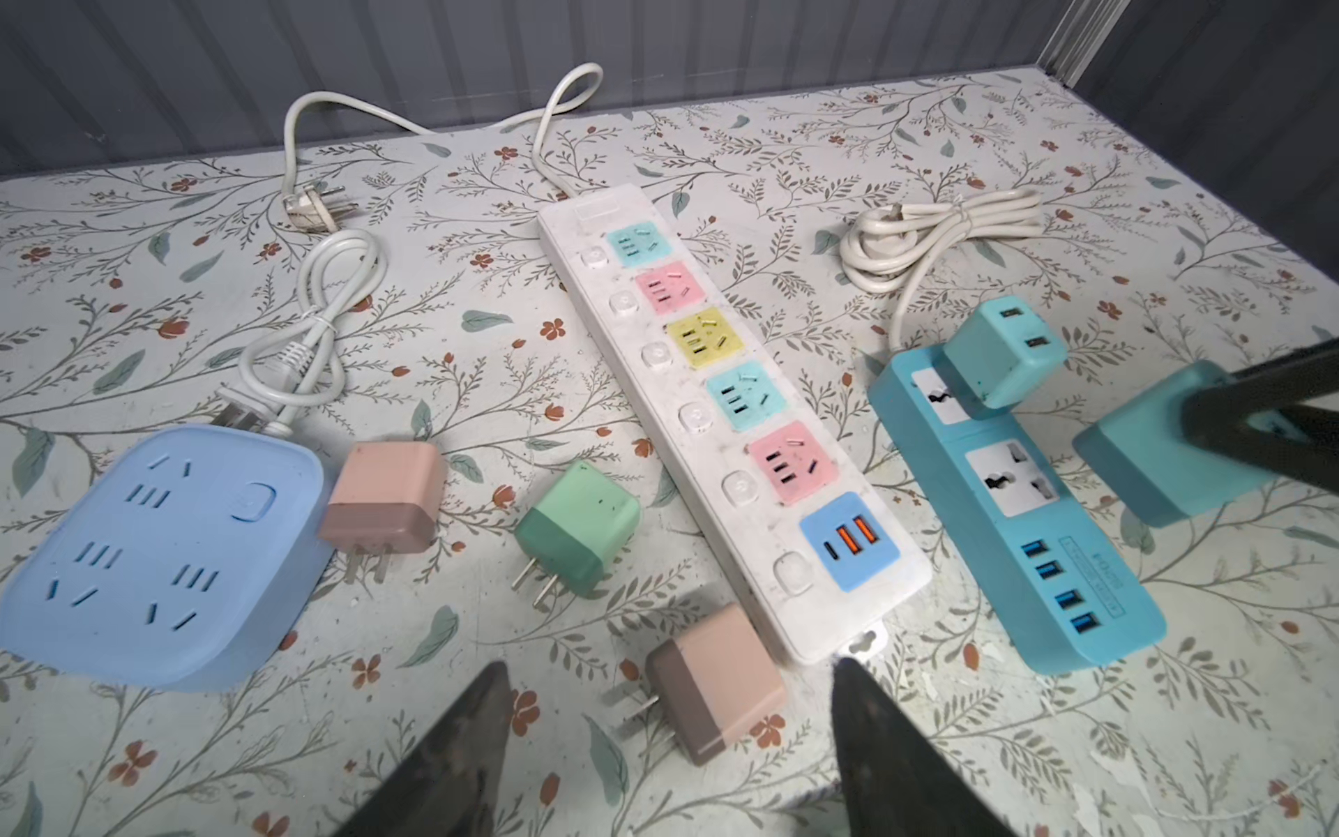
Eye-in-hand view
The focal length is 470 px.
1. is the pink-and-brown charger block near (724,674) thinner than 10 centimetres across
Yes.
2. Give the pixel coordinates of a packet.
Packet not visible.
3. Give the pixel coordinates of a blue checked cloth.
Not in frame.
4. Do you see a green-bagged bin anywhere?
No.
